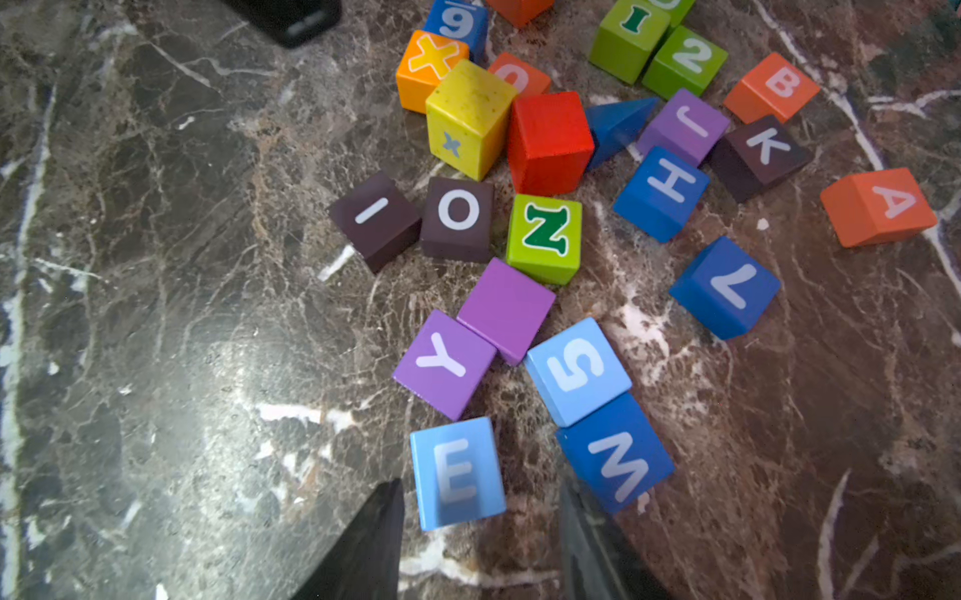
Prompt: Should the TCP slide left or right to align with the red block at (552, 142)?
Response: right

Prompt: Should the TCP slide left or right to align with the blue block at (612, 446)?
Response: right

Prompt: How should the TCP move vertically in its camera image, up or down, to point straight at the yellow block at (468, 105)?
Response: up

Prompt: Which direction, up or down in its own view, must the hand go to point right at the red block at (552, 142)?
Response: up

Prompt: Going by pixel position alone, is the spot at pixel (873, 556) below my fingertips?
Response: yes

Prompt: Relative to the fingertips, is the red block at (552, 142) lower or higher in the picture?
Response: higher

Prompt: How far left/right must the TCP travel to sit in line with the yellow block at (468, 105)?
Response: left 0.004 metres

